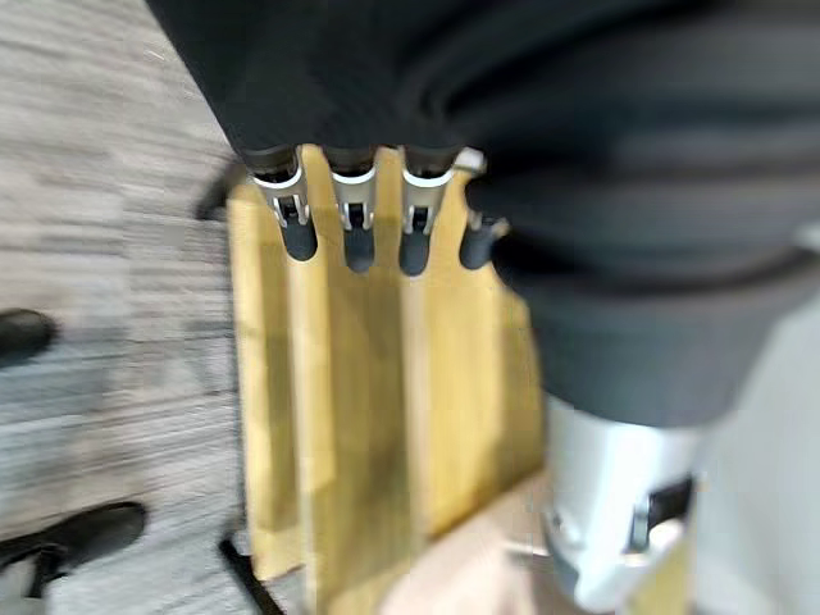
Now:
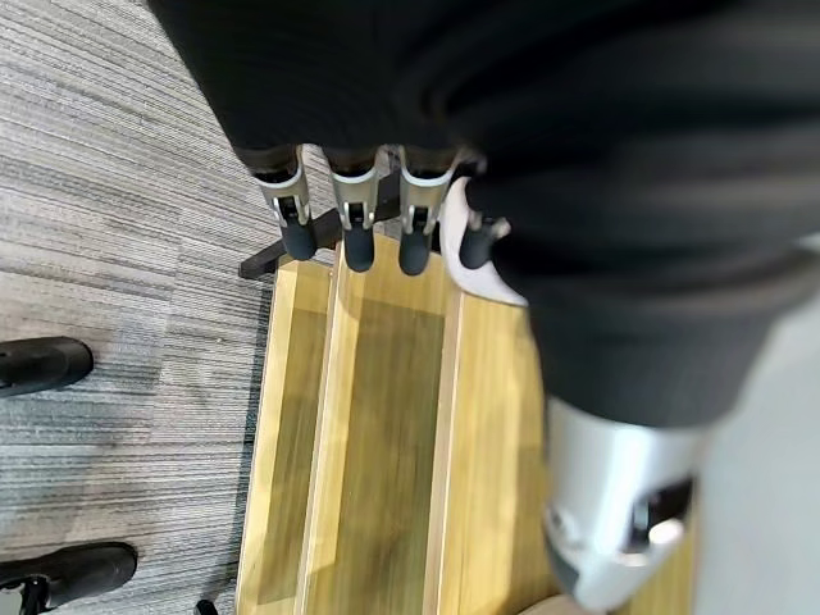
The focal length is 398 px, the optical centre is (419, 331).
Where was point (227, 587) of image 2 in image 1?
[243, 525]
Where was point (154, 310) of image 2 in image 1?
[108, 267]
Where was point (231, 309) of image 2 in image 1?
[189, 255]
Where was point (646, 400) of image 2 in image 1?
on the gripper
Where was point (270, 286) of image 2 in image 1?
[228, 229]
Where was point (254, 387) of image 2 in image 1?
[229, 334]
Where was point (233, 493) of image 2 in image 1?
[231, 439]
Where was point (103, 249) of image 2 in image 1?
[38, 209]
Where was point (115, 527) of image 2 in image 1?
[118, 488]
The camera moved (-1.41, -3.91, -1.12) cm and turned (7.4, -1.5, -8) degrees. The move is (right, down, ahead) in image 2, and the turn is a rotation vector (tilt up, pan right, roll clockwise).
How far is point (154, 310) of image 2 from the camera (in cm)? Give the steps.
Same point in image 1: (108, 267)
Lens distortion: small
Without the rotation = (108, 267) rotated by (-7.4, 1.5, 8) degrees = (138, 279)
Parallax in y = 279 − 310 = -31 px
Pixels from centre = 279 − 331 = -52 px
Depth = (focal length × move down − pixels from centre × move ahead) ÷ parallax = (398 × (-3.91) − (-52) × (-1.12)) ÷ (-31) = (-1556.18 − 58.24) ÷ (-31) = -1614.42 ÷ (-31) = 52.1 cm
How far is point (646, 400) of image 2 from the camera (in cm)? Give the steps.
Same point in image 1: it moves with the camera, so can't triangulate
Depth by eye ≈ 5.9 cm
